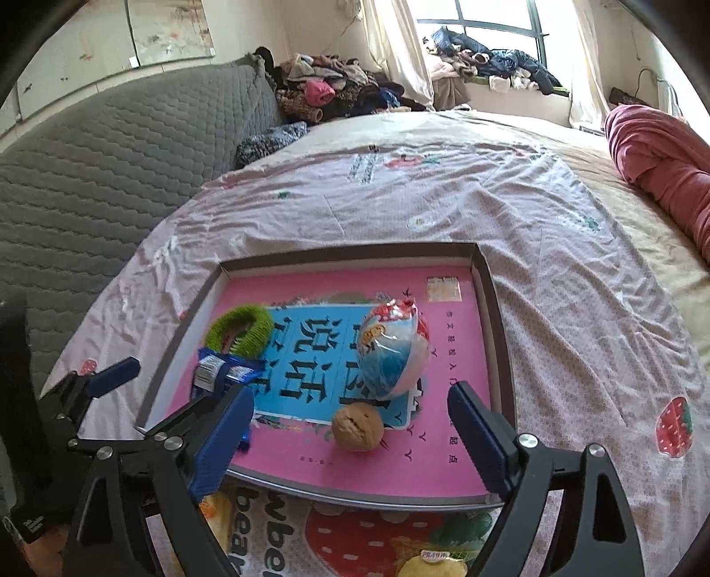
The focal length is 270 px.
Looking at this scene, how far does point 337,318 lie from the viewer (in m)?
0.252

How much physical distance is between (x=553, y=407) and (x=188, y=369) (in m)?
0.337

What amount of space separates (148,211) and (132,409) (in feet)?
2.157

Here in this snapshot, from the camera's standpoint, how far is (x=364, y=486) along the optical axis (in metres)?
0.152

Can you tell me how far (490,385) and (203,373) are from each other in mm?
222

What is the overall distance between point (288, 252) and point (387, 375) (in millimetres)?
196

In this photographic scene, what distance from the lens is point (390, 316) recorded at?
0.176 meters

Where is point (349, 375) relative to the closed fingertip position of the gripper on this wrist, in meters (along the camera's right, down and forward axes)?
(-0.003, 0.015, 0.083)

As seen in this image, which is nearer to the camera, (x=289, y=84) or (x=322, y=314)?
(x=322, y=314)

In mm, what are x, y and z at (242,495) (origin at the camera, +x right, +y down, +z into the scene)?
(-84, 141, 160)

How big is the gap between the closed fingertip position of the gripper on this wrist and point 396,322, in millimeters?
57

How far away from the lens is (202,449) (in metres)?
0.065

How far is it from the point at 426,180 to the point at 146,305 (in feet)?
1.647

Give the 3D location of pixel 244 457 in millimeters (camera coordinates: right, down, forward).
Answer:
(-84, 114, 178)

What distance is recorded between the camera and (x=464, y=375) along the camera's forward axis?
7.40 inches

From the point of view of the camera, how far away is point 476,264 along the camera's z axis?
0.785 ft

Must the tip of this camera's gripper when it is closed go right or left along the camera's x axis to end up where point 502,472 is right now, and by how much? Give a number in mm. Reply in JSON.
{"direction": "right", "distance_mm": 43}

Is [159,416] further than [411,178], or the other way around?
[411,178]

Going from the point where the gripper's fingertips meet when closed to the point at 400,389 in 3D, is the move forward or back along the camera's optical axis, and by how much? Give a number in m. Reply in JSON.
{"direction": "forward", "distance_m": 0.037}

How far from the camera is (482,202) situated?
0.317 metres

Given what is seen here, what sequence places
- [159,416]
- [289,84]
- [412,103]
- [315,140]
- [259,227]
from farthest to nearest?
[412,103], [289,84], [315,140], [259,227], [159,416]

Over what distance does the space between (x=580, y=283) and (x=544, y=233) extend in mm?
89

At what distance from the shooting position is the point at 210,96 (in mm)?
757

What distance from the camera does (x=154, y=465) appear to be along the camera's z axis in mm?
53

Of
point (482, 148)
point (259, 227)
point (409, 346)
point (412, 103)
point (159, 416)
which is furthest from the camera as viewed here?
point (412, 103)

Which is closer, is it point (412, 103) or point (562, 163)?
point (562, 163)

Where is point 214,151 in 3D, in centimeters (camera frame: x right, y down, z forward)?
(-53.2, -61.6, 82.4)
